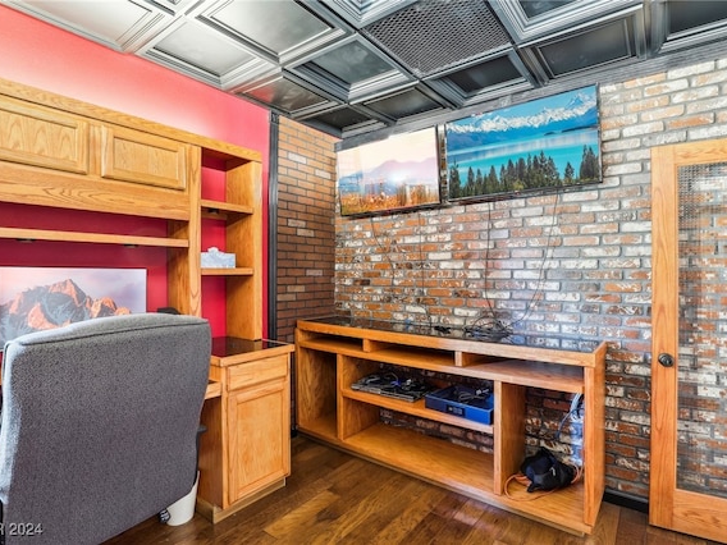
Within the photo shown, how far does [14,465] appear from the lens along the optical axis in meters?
1.14

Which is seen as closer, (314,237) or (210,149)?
(210,149)

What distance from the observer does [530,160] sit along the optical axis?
2.52 m

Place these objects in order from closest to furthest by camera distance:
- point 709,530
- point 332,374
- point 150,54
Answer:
point 709,530
point 150,54
point 332,374

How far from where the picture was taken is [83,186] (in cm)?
202

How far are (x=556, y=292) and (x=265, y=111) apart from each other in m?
2.61

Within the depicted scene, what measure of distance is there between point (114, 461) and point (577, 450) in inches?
97.8

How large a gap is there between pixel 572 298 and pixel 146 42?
3014 mm

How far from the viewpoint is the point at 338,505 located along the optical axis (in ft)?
7.67

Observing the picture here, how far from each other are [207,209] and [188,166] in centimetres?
33

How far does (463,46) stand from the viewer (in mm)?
2257

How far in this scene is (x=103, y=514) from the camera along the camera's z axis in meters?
1.32

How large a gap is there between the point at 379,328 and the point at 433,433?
97 centimetres

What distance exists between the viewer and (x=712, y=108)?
203 centimetres

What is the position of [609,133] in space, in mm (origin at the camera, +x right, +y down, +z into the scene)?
(1521, -856, 2327)

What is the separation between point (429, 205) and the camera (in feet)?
10.1

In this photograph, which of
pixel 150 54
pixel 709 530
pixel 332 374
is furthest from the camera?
pixel 332 374

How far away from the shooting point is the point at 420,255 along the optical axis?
10.4 feet

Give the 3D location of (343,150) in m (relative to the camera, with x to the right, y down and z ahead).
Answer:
(-0.17, -1.10, 3.52)

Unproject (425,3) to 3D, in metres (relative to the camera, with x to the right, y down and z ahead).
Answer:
(0.31, -1.34, 1.92)

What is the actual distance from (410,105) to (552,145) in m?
1.14

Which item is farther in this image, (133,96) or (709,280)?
(133,96)
